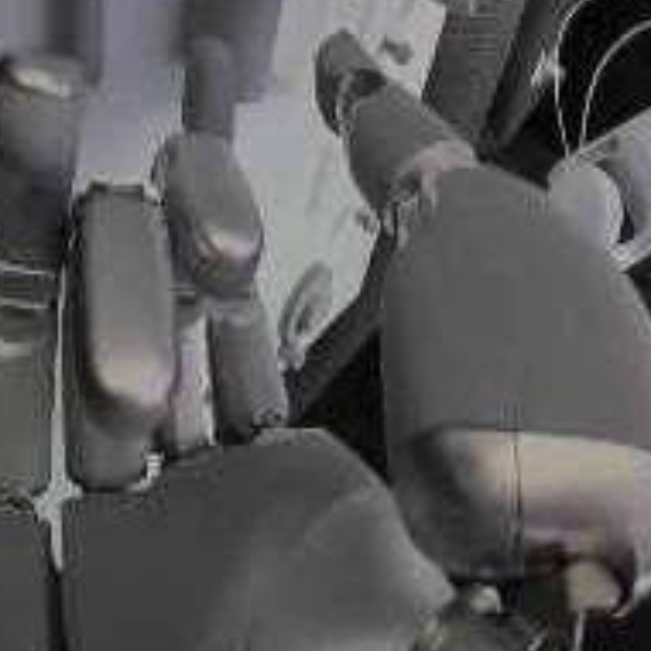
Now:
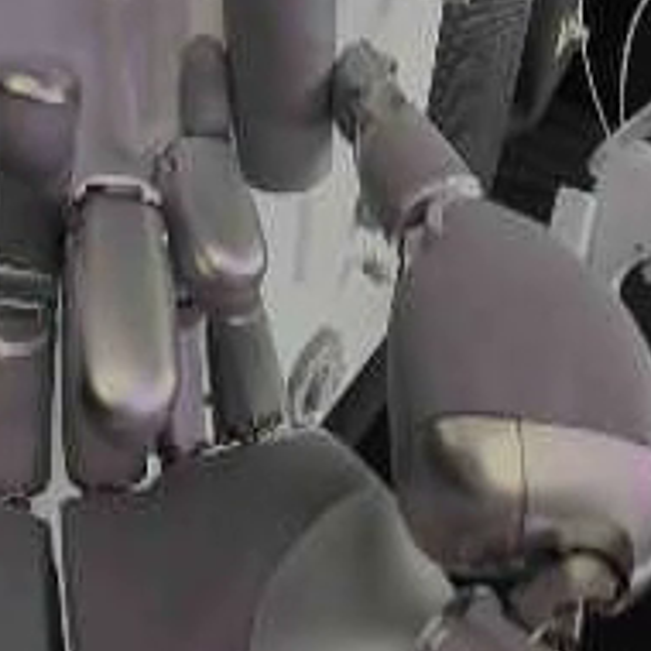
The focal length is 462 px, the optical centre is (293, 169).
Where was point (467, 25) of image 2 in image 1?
[460, 39]
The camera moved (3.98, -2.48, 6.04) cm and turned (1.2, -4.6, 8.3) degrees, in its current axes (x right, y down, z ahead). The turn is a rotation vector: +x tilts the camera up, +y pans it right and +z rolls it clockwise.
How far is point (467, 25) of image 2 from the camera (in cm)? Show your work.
Match in image 1: (460, 39)
Lens distortion: too large to triangulate
Depth by eye ≈ 40.4 cm
